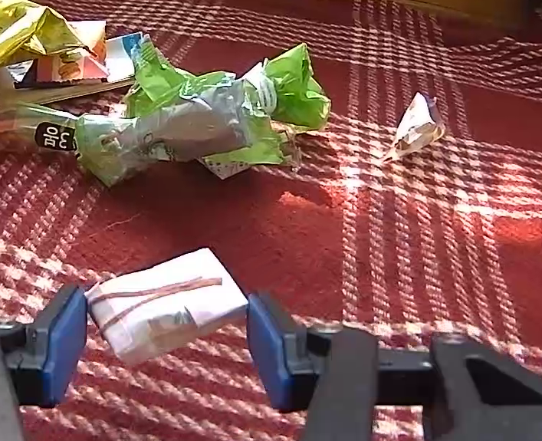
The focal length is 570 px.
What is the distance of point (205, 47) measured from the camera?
404mm

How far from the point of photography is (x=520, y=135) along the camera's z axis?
0.363m

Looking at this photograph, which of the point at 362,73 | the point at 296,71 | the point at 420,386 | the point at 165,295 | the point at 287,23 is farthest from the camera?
the point at 287,23

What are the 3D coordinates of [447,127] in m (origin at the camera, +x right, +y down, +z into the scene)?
(0.116, -0.057, 0.358)

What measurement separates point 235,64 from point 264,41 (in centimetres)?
5.0

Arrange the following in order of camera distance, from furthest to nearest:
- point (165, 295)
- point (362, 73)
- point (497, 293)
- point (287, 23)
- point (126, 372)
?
point (287, 23) → point (362, 73) → point (497, 293) → point (126, 372) → point (165, 295)

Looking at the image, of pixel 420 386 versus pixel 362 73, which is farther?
pixel 362 73

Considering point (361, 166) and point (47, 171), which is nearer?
point (47, 171)

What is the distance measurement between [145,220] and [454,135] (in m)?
0.208

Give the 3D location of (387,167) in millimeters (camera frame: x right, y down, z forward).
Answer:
(65, -28, 311)

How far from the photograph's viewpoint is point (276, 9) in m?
0.486

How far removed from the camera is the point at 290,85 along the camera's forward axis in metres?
0.299

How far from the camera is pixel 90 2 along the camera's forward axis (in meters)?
0.461

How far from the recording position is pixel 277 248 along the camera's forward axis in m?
0.255

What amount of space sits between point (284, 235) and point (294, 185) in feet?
0.130

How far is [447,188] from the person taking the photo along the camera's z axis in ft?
1.013

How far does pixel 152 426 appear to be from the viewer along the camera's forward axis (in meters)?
0.179

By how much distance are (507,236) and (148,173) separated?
190 mm

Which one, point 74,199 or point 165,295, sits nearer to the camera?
point 165,295

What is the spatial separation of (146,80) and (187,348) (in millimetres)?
139

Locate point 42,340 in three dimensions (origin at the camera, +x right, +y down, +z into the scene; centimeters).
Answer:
(-4.1, 2.3, 9.7)

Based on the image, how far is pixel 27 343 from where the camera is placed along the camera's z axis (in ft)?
0.315

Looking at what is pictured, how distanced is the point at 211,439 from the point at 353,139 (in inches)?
7.95
